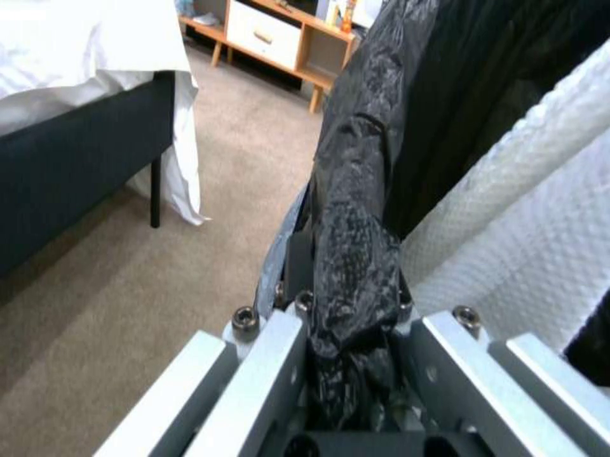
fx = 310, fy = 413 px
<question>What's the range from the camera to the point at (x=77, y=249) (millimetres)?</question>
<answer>774 mm.</answer>
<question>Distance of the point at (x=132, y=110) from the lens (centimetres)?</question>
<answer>64.9 cm.</answer>
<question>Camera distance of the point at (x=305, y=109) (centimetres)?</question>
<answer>202.4 cm.</answer>
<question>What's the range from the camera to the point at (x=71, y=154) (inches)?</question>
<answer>20.7 in.</answer>
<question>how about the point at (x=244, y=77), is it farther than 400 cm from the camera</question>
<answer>No.</answer>
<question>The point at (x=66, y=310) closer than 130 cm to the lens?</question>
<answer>Yes.</answer>
